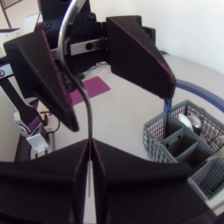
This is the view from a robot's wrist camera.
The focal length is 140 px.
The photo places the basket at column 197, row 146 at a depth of 250 mm.
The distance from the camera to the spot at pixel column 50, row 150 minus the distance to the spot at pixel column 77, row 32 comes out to 320 mm.
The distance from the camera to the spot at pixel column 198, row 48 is 668 mm.
